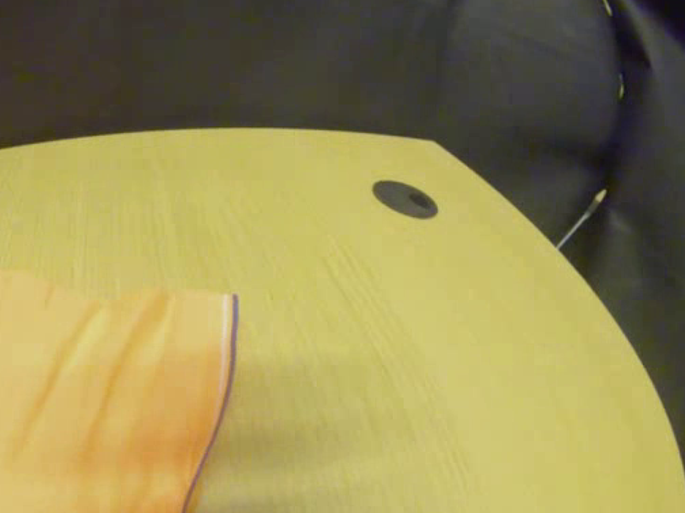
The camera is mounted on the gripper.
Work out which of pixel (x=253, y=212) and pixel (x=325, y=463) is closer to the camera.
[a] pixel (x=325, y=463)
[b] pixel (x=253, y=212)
[a]
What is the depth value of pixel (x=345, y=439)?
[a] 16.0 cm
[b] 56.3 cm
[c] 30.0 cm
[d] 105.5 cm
[a]
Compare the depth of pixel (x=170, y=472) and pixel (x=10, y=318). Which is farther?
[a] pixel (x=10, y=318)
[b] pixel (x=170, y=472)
[a]
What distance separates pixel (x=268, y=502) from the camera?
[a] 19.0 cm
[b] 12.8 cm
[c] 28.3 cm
[b]
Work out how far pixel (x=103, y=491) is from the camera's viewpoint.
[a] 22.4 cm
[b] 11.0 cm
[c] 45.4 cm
[b]
